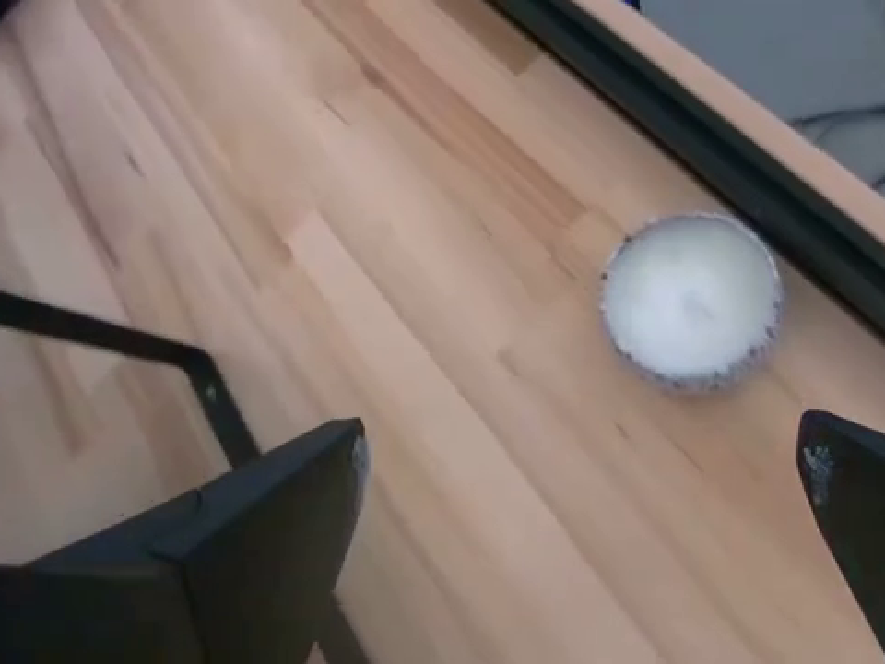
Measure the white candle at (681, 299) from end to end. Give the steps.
Actual size ~ 5.9 cm
Edge pixels: (601, 299), (782, 299)
Size in the image = 782 - 601 = 181 px
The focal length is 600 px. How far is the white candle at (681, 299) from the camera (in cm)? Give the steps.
Distance from the camera = focal length * actual size / size in the image = 600 * 5.9 / 181 = 19.6 cm
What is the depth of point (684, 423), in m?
0.226
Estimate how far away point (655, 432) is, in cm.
22.8
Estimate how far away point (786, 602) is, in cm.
20.2
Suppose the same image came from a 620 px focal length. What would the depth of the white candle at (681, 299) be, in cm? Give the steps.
Distance from the camera = focal length * actual size / size in the image = 620 * 5.9 / 181 = 20.2 cm
